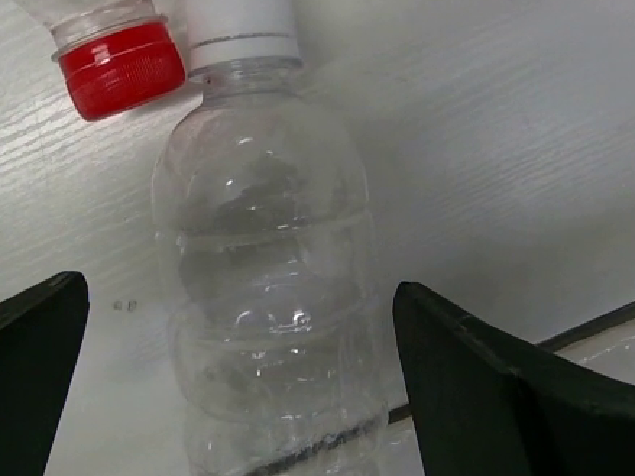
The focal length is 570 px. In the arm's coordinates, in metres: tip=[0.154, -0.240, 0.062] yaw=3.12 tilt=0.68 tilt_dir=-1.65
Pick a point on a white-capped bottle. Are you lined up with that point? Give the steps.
White-capped bottle: at (310, 466)
Going straight down, the gripper lands at: (236, 244)
Offset right in the image ≈ 0.028 m
Offset up in the image ≈ -0.088 m
Image right, in the arm's axes = (cos(yaw), sin(yaw)) = (cos(3.12), sin(3.12)) = (-1.000, 0.022)
Image up, in the arm's axes = (-sin(yaw), cos(yaw)) = (-0.022, -1.000)
Move = offset right · image right + offset up · image up = 0.028 · (-1.000, 0.022) + (-0.088) · (-0.022, -1.000) = (-0.026, 0.089) m
Goal = tip + move = (0.154, -0.240) + (-0.026, 0.089) = (0.128, -0.151) m
Distance to move = √((-0.026)² + 0.089²) = 0.093 m
Lined up (within 0.02 m)? 0.093 ≥ 0.02, so no
